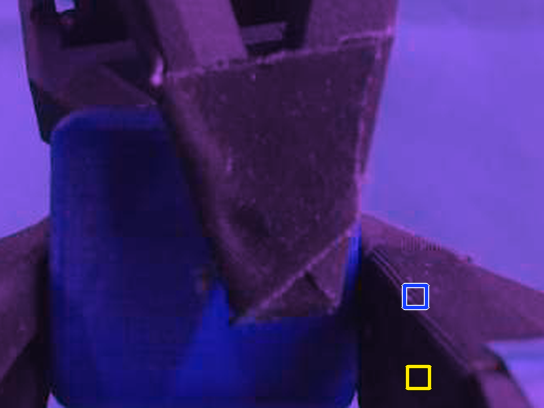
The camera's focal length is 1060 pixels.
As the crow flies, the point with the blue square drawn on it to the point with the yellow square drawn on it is one centimetre.
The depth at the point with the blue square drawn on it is thirteen centimetres.
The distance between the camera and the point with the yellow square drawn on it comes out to twelve centimetres.
